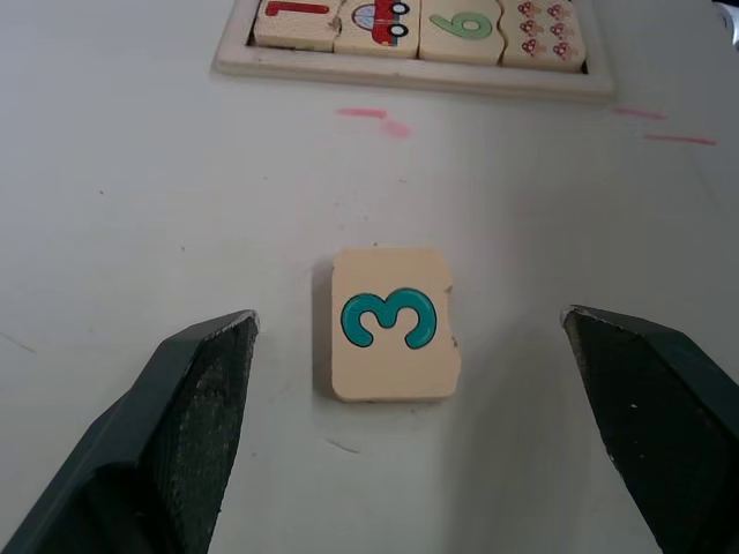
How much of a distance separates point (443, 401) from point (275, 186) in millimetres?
71

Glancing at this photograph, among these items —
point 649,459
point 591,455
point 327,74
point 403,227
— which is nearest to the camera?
point 649,459

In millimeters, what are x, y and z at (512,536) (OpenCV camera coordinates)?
(27, 49, 86)

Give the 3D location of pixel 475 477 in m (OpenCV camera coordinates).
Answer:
(0.021, 0.040, 0.090)

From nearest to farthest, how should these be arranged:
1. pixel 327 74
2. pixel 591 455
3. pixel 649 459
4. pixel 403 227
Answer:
pixel 649 459
pixel 591 455
pixel 403 227
pixel 327 74

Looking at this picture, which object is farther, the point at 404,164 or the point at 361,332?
the point at 404,164

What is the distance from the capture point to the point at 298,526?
0.278 ft

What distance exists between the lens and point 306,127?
13.4 centimetres

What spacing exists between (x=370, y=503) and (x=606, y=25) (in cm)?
17.8

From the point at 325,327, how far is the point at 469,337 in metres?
0.03

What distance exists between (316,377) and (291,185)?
0.177 ft

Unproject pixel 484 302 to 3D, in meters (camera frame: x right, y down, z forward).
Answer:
(0.027, 0.006, 0.109)

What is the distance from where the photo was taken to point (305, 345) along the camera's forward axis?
0.336 feet

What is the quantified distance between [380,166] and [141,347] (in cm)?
7.6

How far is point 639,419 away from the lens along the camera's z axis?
7.5 cm

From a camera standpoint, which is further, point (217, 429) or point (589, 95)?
point (589, 95)

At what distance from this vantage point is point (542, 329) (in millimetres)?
106

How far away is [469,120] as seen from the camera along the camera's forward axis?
138 millimetres

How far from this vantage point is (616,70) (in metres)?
0.15

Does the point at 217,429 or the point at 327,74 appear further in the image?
the point at 327,74

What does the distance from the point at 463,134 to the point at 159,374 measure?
10.7cm

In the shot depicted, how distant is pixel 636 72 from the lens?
15.3 centimetres

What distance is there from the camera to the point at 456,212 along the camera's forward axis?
0.400 ft
